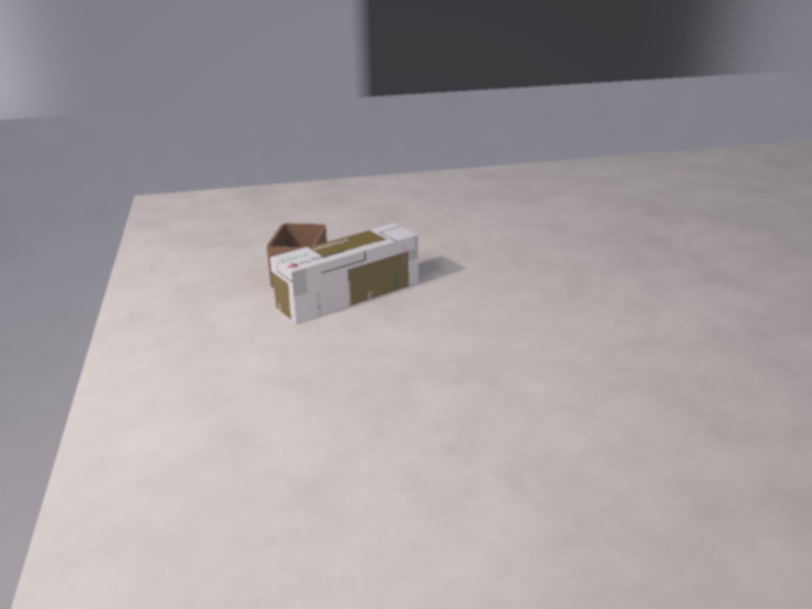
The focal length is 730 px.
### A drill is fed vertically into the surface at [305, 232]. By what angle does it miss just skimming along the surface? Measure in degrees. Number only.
0

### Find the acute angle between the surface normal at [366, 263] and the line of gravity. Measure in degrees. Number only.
90

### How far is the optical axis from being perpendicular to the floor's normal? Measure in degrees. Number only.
28

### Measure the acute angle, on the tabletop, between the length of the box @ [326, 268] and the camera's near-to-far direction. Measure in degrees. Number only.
54

